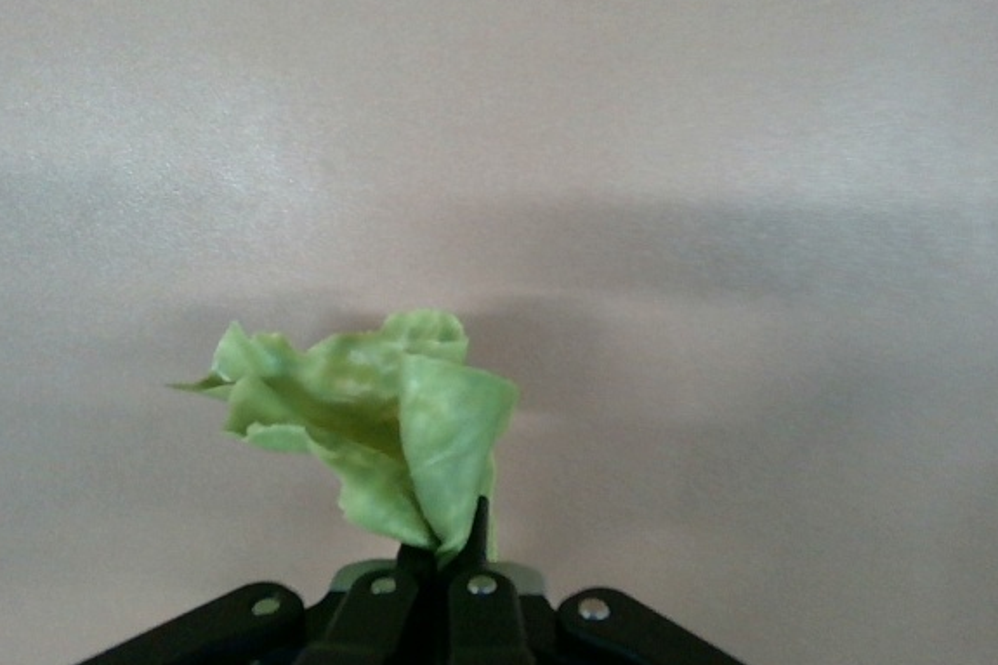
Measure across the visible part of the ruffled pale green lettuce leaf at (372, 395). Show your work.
Actual span ≈ 4.0 cm
Endpoints: (325, 461), (435, 311)
Span in pixels = √((435 - 325)² + (461 - 311)²) = 186 px
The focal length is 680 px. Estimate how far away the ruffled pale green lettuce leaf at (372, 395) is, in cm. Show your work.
Distance = focal length × actual span / span in pixels = 680 × 4.0 / 186 = 14.6 cm
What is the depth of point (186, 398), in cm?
22.3
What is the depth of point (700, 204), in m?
0.221
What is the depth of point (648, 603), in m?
0.241
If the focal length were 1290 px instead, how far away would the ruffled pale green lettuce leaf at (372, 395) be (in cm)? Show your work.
Distance = focal length × actual span / span in pixels = 1290 × 4.0 / 186 = 27.7 cm
